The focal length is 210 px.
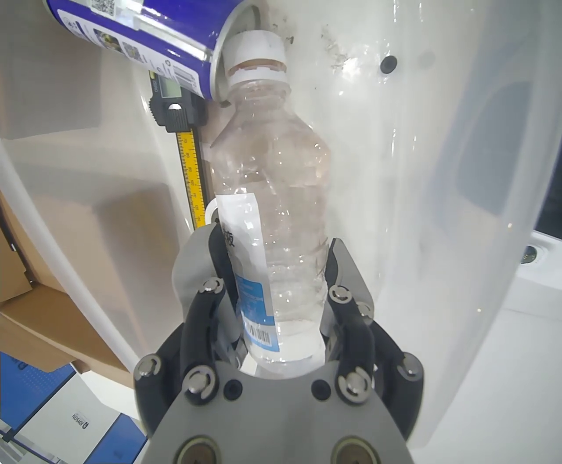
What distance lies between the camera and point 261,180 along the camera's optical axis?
9.1cm

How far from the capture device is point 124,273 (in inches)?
5.74

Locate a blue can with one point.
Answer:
(145, 26)

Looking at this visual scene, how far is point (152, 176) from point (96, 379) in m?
0.612

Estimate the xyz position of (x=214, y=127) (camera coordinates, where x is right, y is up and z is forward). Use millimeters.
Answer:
(-44, 79, 144)

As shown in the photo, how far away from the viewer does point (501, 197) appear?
125mm

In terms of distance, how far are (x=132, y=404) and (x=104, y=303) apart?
598mm

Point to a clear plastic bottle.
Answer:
(268, 175)

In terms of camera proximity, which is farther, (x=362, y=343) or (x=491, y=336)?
(x=491, y=336)

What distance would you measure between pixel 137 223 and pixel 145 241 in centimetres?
1.6

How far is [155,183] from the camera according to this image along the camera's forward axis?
0.574 feet

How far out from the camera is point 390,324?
19.3 centimetres

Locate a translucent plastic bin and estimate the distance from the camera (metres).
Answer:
(460, 198), 0.132 metres

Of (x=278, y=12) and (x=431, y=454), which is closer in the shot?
(x=278, y=12)

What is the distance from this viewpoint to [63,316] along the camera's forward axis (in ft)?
0.927

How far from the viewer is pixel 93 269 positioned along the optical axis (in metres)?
0.121

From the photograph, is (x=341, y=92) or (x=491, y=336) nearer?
(x=341, y=92)

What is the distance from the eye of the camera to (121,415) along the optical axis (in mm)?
3284

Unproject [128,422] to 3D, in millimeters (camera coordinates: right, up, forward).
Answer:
(-2566, -3108, 3326)

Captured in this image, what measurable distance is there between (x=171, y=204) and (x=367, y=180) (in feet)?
0.530
